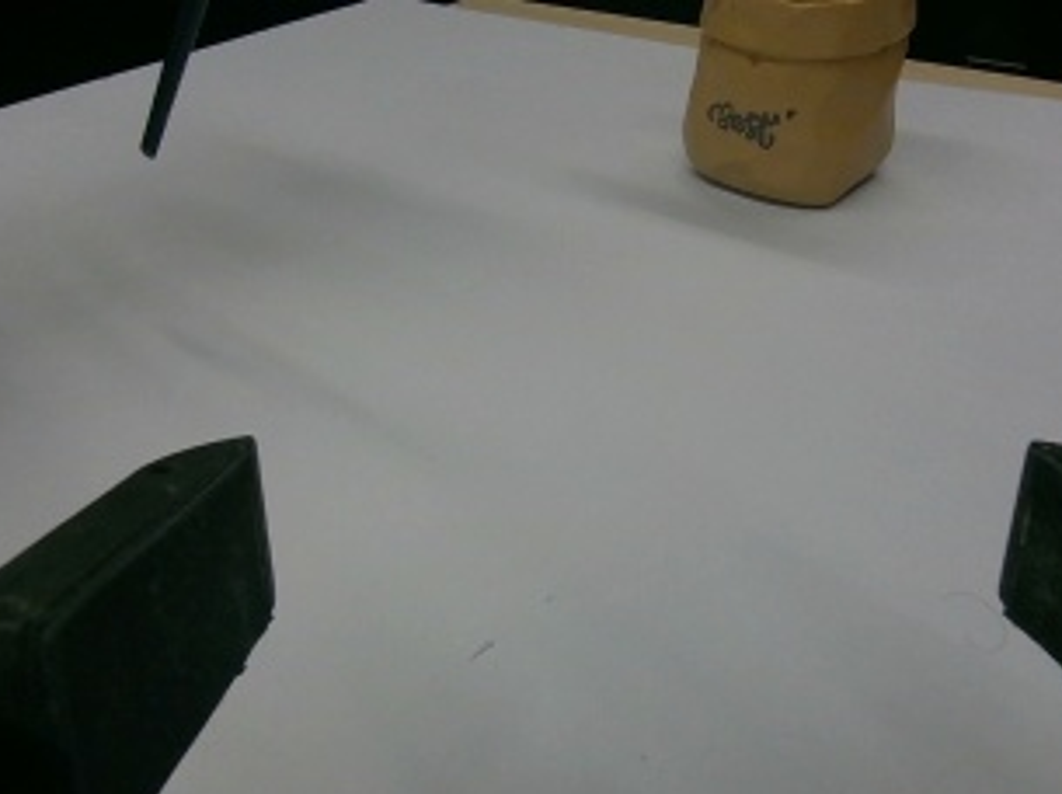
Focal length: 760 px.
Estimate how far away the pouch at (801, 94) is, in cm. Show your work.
True span ~ 7.8 cm
Opposite edges: (694, 77), (893, 110)
Span in pixels = sqrt((893 - 694)**2 + (110 - 77)**2) = 202 px
Distance = focal length * true span / span in pixels = 760 * 7.8 / 202 = 29.3 cm
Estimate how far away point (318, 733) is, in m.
0.16
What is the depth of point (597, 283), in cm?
27.6
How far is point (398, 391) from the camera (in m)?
0.24
